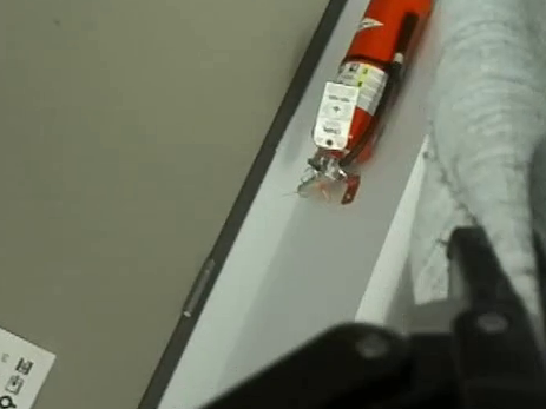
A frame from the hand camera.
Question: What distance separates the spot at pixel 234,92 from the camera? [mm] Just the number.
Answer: 1944

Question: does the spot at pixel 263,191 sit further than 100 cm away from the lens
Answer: Yep

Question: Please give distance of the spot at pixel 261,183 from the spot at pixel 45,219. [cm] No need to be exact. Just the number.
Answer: 48

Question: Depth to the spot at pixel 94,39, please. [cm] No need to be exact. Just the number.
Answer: 180

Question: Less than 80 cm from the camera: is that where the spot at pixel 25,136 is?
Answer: Nope

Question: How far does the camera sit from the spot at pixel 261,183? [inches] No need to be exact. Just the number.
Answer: 76

